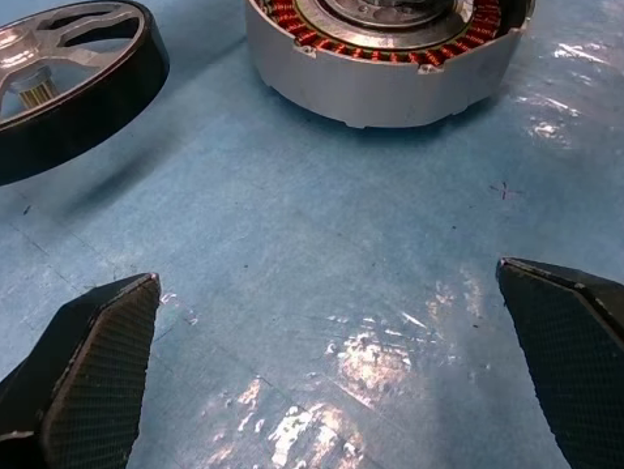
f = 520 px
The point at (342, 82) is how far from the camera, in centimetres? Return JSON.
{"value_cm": 14.8}
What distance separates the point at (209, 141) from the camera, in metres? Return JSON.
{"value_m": 0.162}
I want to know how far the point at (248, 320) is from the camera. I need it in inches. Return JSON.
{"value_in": 5.2}
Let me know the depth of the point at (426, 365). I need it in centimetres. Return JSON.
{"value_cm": 13.0}
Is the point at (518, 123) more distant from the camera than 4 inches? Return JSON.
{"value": true}
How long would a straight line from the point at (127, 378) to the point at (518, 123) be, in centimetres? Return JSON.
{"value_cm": 15.2}
